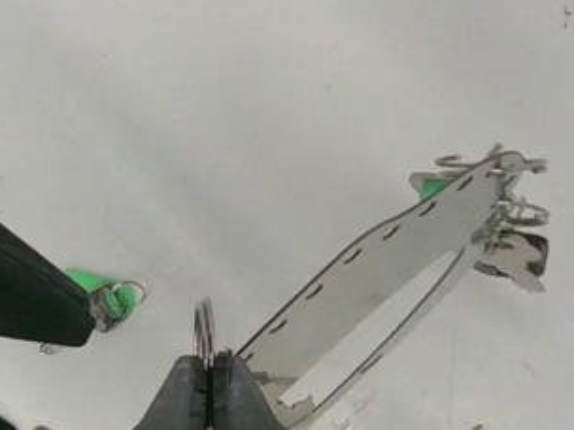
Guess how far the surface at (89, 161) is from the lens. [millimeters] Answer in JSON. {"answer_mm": 443}
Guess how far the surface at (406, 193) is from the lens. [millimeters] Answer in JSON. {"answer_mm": 406}
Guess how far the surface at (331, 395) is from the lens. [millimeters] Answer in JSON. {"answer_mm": 383}
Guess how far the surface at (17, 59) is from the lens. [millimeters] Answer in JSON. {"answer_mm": 468}
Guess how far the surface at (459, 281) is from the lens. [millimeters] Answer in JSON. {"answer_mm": 390}
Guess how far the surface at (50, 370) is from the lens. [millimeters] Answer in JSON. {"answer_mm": 415}
